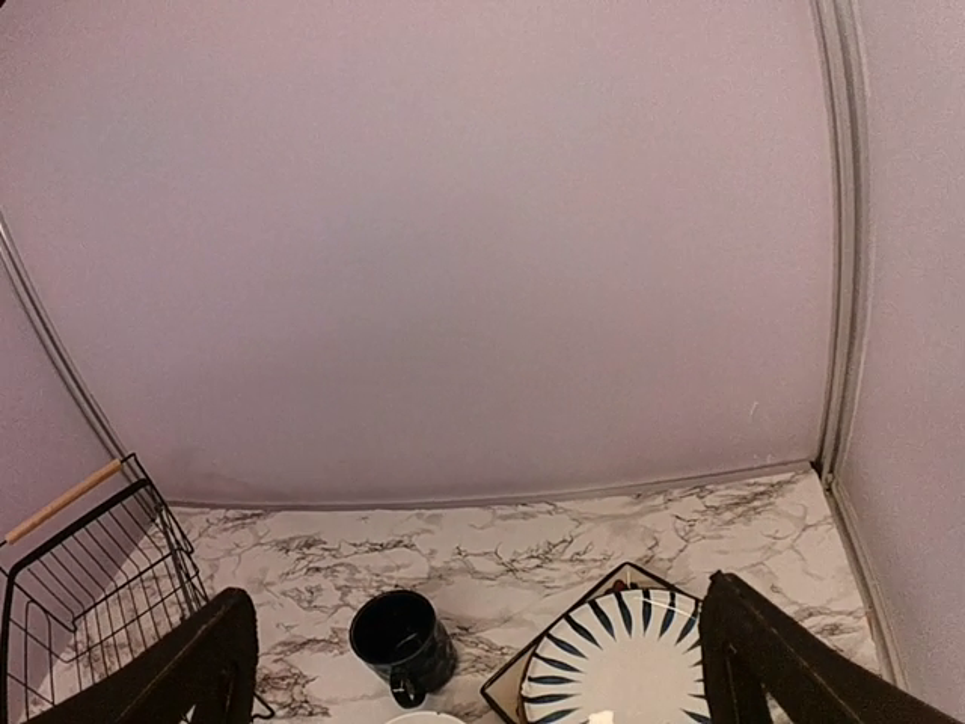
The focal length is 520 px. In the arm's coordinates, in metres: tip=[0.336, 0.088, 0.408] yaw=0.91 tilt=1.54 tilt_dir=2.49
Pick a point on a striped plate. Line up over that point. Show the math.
Striped plate: pixel (621, 655)
Spot straight below the gripper: below the picture
Offset right in the picture ≈ 0.046 m
Offset up in the picture ≈ 0.179 m
Picture right, in the arm's axes = (cos(yaw), sin(yaw)) = (cos(0.91), sin(0.91)) = (0.614, 0.790)
Picture up, in the arm's axes = (-sin(yaw), cos(yaw)) = (-0.790, 0.614)
Move = offset right × picture right + offset up × picture up = 0.046 × (0.614, 0.790) + 0.179 × (-0.790, 0.614) = (-0.113, 0.146) m
Goal = tip + move = (0.336, 0.088) + (-0.113, 0.146) = (0.223, 0.234) m
Length of the move = √((-0.113)² + 0.146²) = 0.185 m
Lined up before moving (within 0.02 m)? 0.185 ≥ 0.02, so no
